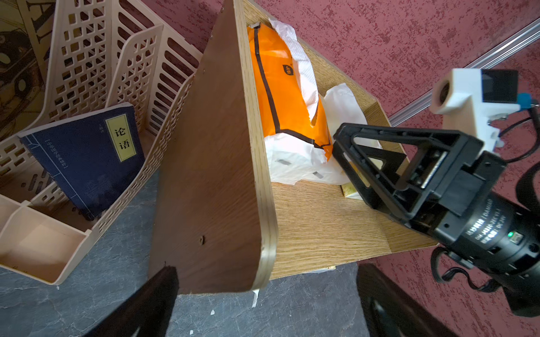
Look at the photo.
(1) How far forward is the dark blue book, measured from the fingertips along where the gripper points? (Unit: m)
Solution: About 0.212 metres along the axis.
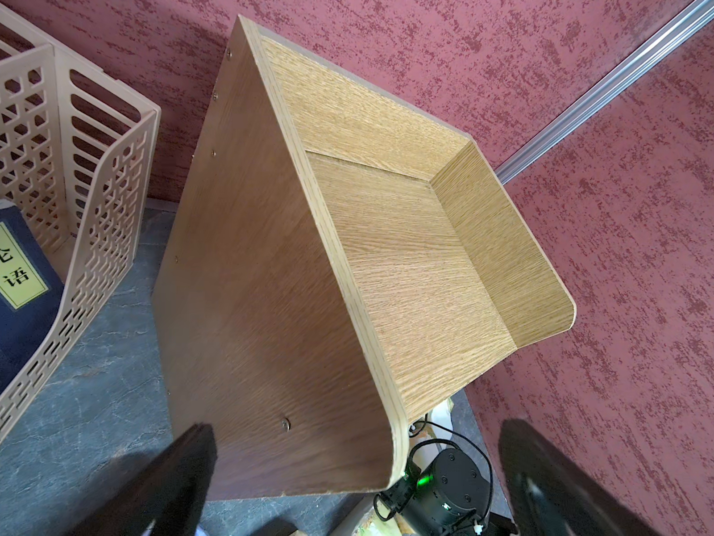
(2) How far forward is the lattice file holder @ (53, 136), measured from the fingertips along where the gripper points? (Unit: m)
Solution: About 0.255 metres along the axis.
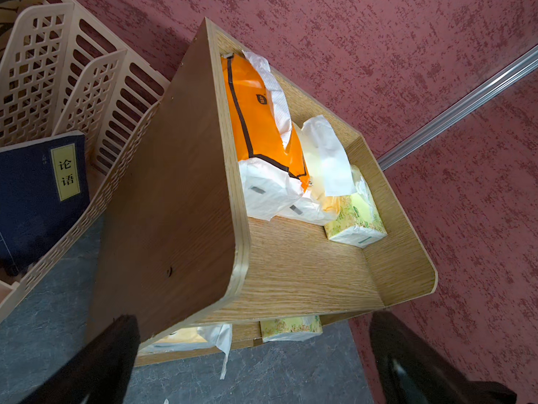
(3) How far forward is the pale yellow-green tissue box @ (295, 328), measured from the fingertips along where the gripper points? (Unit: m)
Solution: About 0.166 metres along the axis.
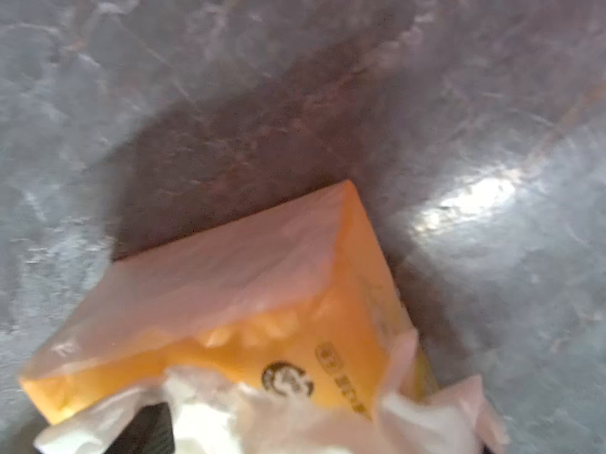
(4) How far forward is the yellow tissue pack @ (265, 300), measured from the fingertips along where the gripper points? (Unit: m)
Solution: About 0.011 metres along the axis.
